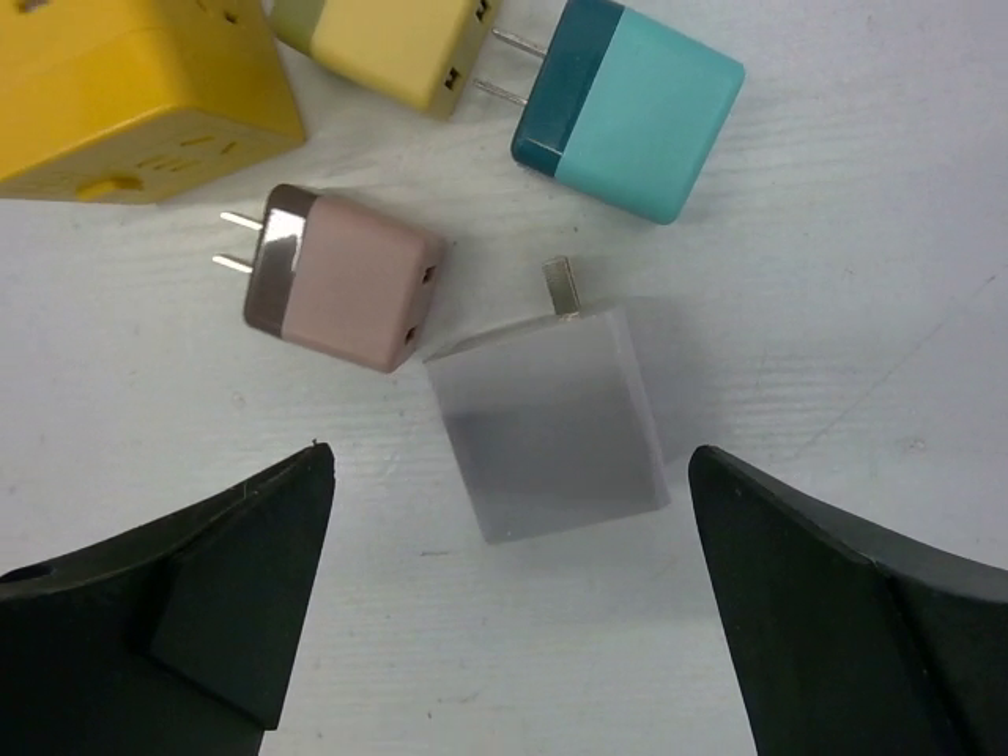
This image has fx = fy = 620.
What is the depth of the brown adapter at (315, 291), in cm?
16.4
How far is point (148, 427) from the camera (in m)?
0.211
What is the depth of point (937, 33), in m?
0.153
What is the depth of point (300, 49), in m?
0.152
